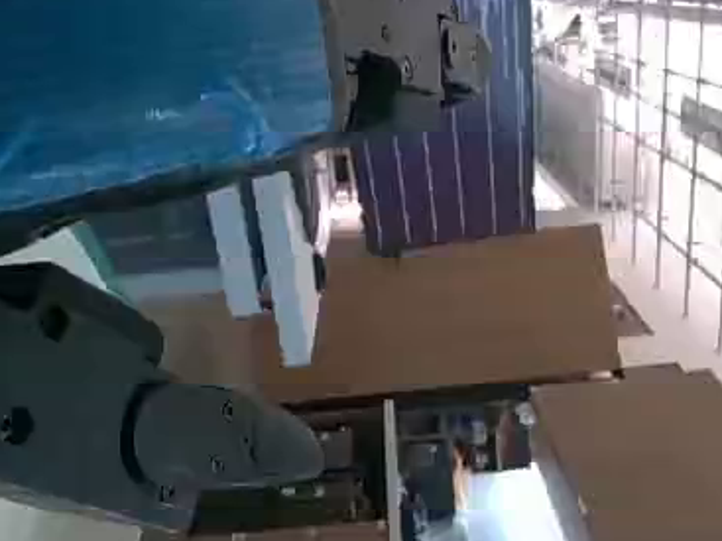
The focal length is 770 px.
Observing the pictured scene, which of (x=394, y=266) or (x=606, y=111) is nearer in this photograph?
(x=394, y=266)

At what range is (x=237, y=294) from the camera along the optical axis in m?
1.40

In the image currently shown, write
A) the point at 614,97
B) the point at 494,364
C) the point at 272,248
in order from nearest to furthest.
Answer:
1. the point at 272,248
2. the point at 494,364
3. the point at 614,97

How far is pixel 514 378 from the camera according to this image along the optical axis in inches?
145.18

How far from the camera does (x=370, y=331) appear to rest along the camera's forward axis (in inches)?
147.24

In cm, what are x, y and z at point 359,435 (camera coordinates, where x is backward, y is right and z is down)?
(-333.9, -0.9, 72.4)

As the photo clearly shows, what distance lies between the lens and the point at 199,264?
1637 mm

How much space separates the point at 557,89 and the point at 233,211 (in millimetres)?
4565

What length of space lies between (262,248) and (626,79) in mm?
4649

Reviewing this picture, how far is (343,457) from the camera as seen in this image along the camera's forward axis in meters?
3.24

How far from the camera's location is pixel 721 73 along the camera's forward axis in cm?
478.9

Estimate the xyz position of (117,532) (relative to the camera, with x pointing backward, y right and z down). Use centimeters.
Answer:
(-42.5, -13.8, 14.8)

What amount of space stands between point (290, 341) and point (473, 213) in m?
0.45

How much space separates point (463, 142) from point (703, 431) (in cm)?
241.1

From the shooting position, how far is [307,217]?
1.51 m

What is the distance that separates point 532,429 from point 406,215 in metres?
2.38

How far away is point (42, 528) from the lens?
409 millimetres

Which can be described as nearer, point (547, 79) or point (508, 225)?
point (508, 225)

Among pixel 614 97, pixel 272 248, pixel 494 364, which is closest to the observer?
pixel 272 248

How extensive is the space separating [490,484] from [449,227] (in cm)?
233.8

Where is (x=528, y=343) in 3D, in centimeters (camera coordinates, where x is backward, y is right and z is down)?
(-376.4, 81.6, 35.9)

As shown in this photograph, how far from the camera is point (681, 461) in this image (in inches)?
123.41

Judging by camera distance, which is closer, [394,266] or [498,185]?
[498,185]
